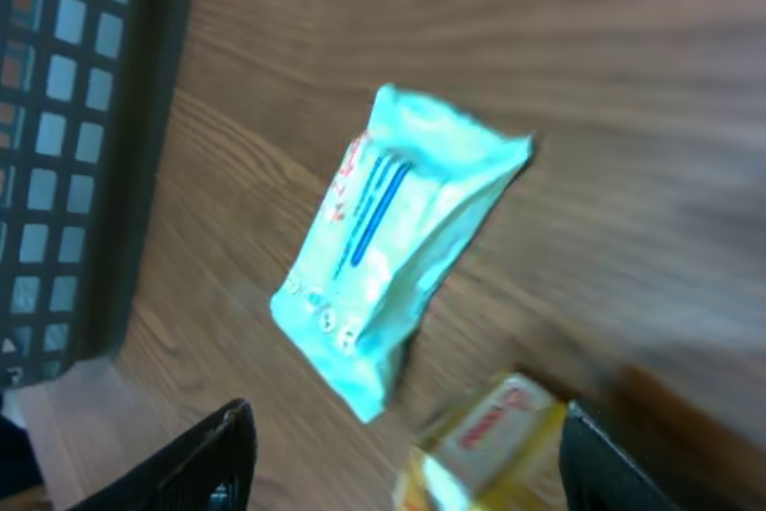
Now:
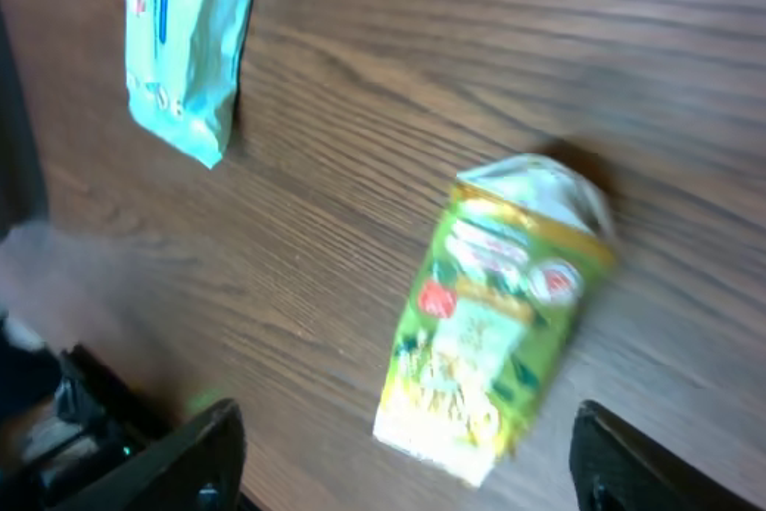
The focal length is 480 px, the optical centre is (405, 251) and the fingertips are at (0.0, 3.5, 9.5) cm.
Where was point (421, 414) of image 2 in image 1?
out of view
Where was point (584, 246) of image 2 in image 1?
out of view
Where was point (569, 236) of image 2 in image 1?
out of view
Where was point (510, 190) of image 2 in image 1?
out of view
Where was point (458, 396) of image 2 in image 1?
out of view
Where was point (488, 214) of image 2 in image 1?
out of view
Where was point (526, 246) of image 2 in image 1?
out of view
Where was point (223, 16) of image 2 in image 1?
[436, 253]
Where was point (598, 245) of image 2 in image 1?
out of view
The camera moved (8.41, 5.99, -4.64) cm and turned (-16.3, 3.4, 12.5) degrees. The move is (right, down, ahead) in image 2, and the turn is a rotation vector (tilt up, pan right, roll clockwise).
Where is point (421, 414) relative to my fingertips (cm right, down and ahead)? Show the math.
In image 1: out of view, so can't triangulate
Depth: about 18.8 cm
Right of the camera = (x - centre x) * depth / focal length = (421 - 405) * 18.8 / 480 = 0.6 cm
Down from the camera = (y - centre y) * depth / focal length = (414 - 251) * 18.8 / 480 = 6.4 cm
Offset = (right, down, depth) - fingertips = (0.6, 6.4, 18.8) - (0.0, 3.5, 9.5) = (0.6, 2.9, 9.3) cm
Between the fingers? no
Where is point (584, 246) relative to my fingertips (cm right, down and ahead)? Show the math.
In image 1: out of view, so can't triangulate
Depth: about 14.0 cm
Right of the camera = (x - centre x) * depth / focal length = (584 - 405) * 14.0 / 480 = 5.2 cm
Down from the camera = (y - centre y) * depth / focal length = (246 - 251) * 14.0 / 480 = -0.1 cm
Offset = (right, down, depth) - fingertips = (5.2, -0.1, 14.0) - (0.0, 3.5, 9.5) = (5.2, -3.6, 4.5) cm
Between the fingers? no
